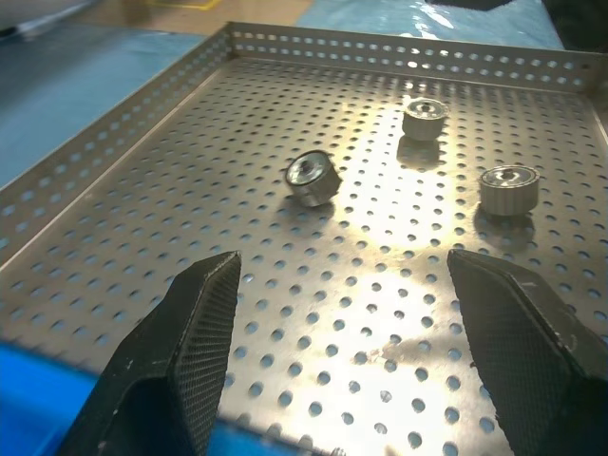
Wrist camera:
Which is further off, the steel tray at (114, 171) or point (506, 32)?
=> point (506, 32)
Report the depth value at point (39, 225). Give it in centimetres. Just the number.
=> 26.5
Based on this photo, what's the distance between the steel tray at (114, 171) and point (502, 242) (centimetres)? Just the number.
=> 30.3
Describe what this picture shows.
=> A gripper with two dark, ridged fingers is held over a perforated metal tray with three small, round metal parts on it.
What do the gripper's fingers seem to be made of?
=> Black plastic or rubber
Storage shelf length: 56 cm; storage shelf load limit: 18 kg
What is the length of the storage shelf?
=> 56 cm
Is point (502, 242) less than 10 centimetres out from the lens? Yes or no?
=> No.
